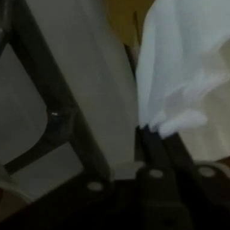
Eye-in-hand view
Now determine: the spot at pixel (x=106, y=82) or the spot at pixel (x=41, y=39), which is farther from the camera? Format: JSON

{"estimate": "spot at pixel (x=106, y=82)"}

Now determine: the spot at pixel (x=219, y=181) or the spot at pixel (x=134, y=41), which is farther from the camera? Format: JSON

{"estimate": "spot at pixel (x=134, y=41)"}

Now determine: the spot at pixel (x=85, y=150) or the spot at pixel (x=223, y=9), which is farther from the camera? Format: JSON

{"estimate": "spot at pixel (x=85, y=150)"}

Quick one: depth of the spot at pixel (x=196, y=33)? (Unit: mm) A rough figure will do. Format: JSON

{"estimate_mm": 143}

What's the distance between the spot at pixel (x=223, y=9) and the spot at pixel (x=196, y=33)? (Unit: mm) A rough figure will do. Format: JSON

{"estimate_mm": 11}

